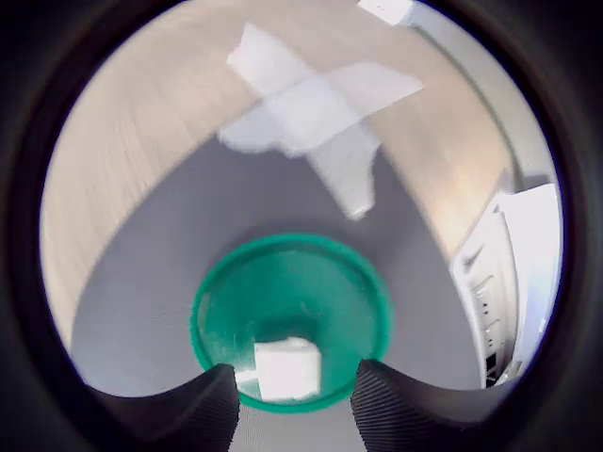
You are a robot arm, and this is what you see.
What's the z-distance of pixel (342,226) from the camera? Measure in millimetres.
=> approx. 108 mm
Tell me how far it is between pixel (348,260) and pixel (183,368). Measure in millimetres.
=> approx. 93 mm
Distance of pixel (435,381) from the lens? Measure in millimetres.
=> approx. 122 mm
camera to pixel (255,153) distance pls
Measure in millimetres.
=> approx. 100 mm
